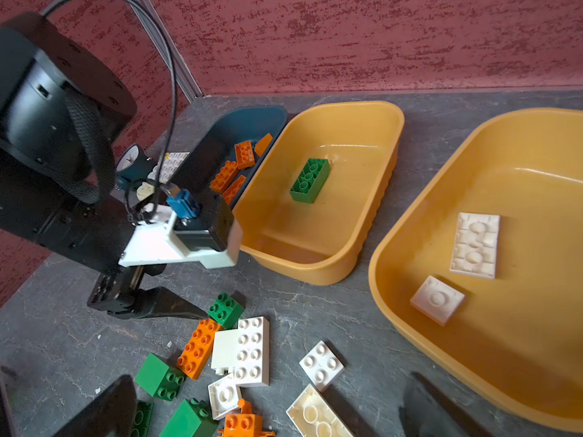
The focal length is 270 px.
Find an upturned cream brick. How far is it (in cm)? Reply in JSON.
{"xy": [326, 434], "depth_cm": 22.6}
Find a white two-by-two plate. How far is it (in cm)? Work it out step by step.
Pixel: (321, 365)
Edge pixels: (309, 378), (333, 353)
Size in the image = sqrt((333 - 309)**2 + (378 - 353)**2) = 35 px
Actual size ~ 3.3 cm
Distance from the camera = focal length * actual size / size in the image = 270 * 3.3 / 35 = 25.5 cm
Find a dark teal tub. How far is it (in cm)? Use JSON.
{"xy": [250, 122], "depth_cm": 50.7}
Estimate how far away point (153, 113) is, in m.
0.78
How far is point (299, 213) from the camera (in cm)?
39.0
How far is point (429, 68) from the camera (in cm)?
42.8
